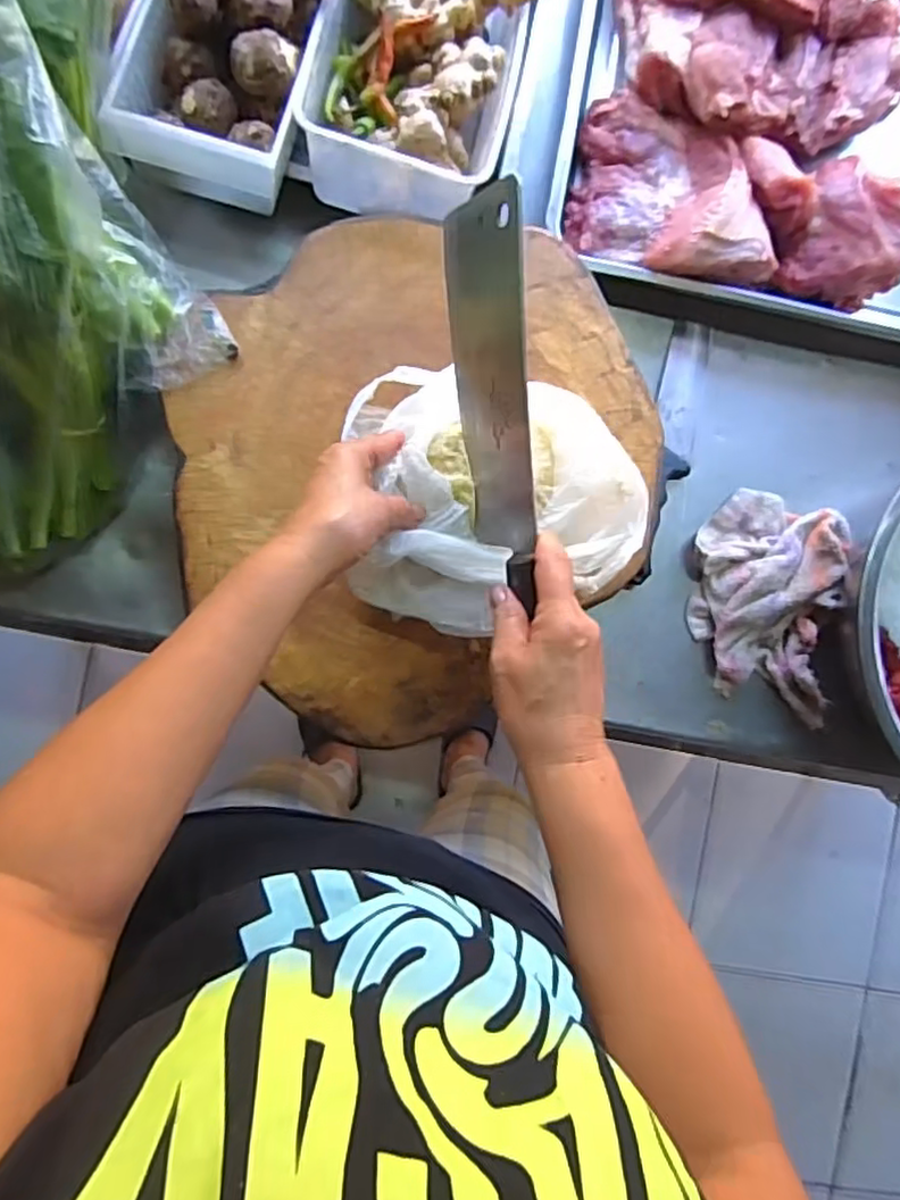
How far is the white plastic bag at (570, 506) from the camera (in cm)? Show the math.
Edge pixels: (379, 489), (648, 489)
Real span ≈ 19.7 cm
Span in pixels = 648 - 379 = 269 px
Focal length ≈ 720 px
Depth = focal length · real span / span in pixels = 720 · 19.7 / 269 = 52.7 cm
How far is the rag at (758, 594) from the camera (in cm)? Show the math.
Edge pixels: (818, 509), (818, 729)
Real span ≈ 21.4 cm
Span in pixels = 729 - 509 = 220 px
Depth = focal length · real span / span in pixels = 720 · 21.4 / 220 = 70.0 cm
